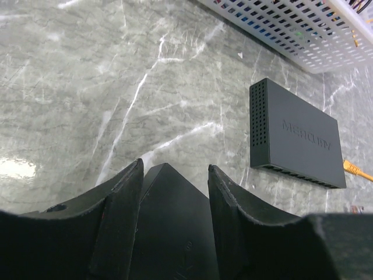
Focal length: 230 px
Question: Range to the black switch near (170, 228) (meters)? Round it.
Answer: 0.15 m

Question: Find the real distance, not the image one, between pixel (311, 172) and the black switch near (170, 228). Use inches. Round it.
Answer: 7 in

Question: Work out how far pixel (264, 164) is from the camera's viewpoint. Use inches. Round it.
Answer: 9 in

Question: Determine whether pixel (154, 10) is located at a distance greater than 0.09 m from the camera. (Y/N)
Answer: Y

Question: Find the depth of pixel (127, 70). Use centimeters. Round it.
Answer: 19 cm

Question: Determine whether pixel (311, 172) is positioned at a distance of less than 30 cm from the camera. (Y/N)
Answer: Y

